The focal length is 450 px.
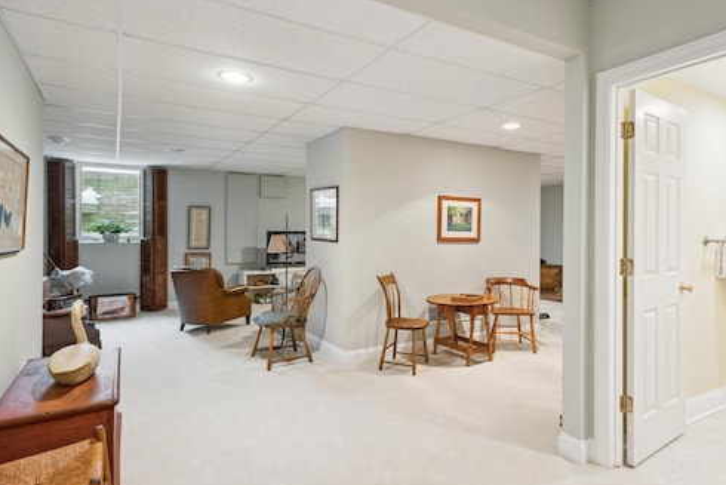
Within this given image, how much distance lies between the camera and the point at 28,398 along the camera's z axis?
213cm

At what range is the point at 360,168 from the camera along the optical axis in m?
4.66

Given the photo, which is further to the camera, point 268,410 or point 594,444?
point 268,410

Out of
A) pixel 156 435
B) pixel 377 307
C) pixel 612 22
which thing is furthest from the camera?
pixel 377 307

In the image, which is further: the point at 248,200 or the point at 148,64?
the point at 248,200

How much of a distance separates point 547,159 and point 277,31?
479 cm

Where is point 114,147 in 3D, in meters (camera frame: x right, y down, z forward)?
(-3.15, -1.21, 6.08)

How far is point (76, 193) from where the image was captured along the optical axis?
7.51m

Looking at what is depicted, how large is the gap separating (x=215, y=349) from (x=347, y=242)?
2.06m

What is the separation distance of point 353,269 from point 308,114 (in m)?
1.56

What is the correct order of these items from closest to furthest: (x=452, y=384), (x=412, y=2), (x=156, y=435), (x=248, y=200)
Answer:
(x=412, y=2) < (x=156, y=435) < (x=452, y=384) < (x=248, y=200)

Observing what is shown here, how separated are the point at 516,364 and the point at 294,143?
3.56 m

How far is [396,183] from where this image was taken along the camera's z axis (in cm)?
488

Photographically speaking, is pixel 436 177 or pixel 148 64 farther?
pixel 436 177

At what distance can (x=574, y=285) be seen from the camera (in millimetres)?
2506

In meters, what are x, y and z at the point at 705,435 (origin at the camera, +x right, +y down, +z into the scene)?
(2.26, 1.27, 2.76)

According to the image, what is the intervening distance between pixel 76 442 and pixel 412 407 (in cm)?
214

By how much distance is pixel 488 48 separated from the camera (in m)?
2.59

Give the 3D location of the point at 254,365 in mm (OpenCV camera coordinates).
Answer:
(-1074, 1234, 4583)

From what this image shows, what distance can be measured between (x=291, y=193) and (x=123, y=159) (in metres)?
2.84

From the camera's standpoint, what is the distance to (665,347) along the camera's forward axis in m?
2.62

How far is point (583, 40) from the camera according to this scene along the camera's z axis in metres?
2.44

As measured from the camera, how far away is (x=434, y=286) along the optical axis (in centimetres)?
516
